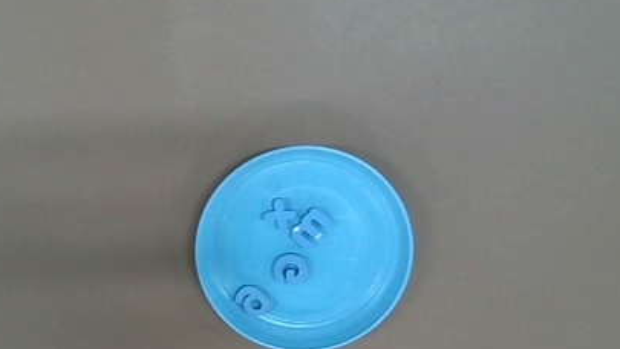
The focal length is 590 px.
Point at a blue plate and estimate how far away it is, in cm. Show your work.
Pixel: (303, 251)
Edge pixels: (195, 248), (412, 248)
Span in the image = 412 - 195 = 217 px
Real span ~ 19.8 cm
Depth = focal length * real span / span in the image = 590 * 19.8 / 217 = 53.8 cm
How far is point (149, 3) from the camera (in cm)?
50.2
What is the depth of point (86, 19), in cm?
50.8
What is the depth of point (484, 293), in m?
0.571
